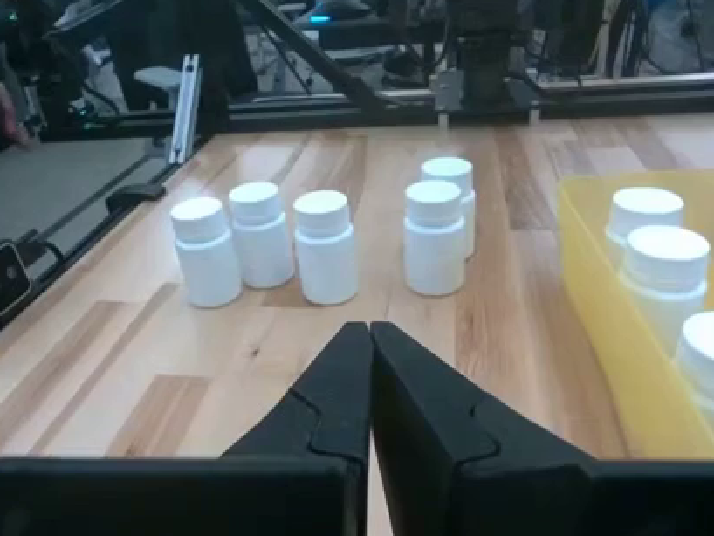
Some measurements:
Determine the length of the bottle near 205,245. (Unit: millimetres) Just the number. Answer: 75
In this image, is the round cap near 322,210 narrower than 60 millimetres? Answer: Yes
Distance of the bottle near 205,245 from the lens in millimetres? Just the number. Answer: 380
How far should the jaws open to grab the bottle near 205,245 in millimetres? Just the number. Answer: 38
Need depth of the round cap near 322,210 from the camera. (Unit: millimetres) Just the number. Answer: 361
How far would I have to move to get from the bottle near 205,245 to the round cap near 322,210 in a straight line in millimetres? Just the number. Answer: 84
